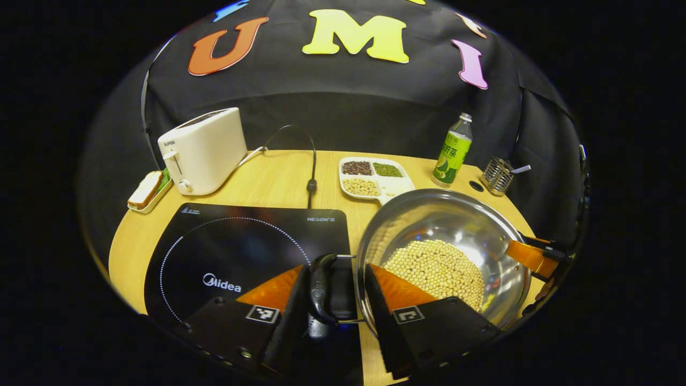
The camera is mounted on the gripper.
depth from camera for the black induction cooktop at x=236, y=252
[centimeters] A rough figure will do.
About 15 cm from the camera.
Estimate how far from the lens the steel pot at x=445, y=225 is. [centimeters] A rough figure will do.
The camera is 22 cm from the steel pot at x=445, y=225.
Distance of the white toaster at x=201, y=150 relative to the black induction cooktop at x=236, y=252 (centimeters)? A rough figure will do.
Looks like 22 cm.
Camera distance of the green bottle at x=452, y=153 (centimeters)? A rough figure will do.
Roughly 29 cm.
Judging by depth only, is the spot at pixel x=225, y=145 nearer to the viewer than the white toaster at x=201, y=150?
Nope.
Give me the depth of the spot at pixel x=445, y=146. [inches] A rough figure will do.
Around 12 in.
